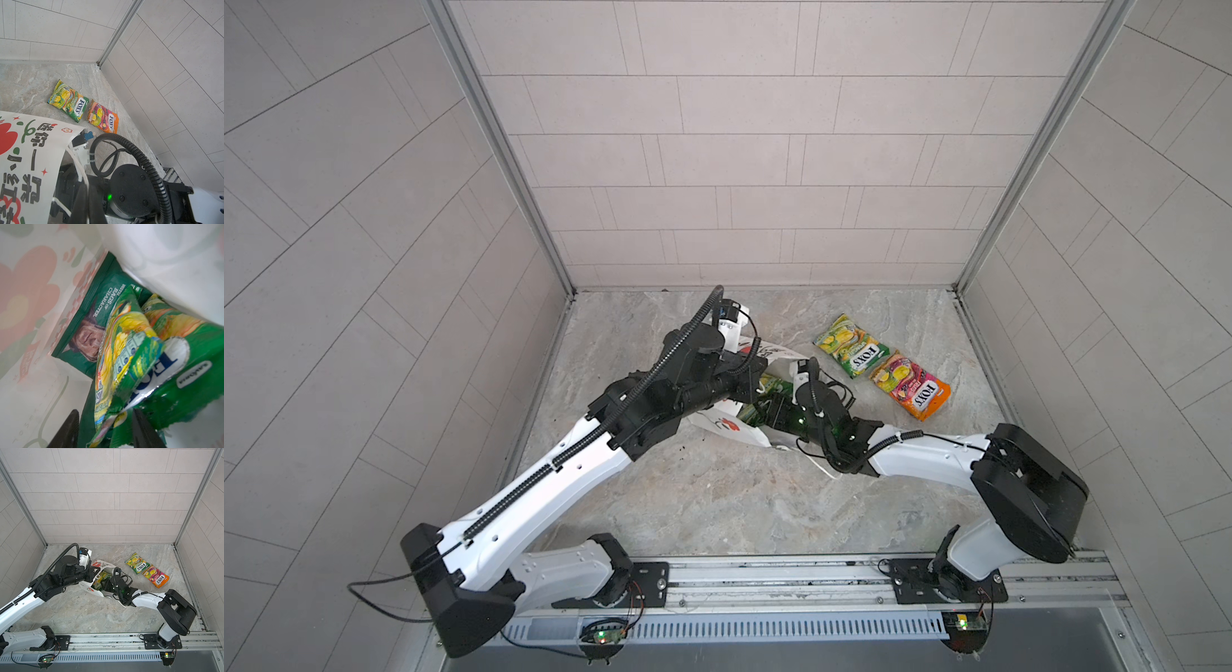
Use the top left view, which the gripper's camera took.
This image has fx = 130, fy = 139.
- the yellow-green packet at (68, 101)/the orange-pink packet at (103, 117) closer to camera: yellow-green packet
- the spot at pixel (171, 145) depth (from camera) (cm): 70
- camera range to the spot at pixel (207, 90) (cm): 58
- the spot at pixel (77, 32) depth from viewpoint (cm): 59
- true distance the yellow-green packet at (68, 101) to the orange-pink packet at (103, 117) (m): 0.17
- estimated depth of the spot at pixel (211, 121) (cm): 60
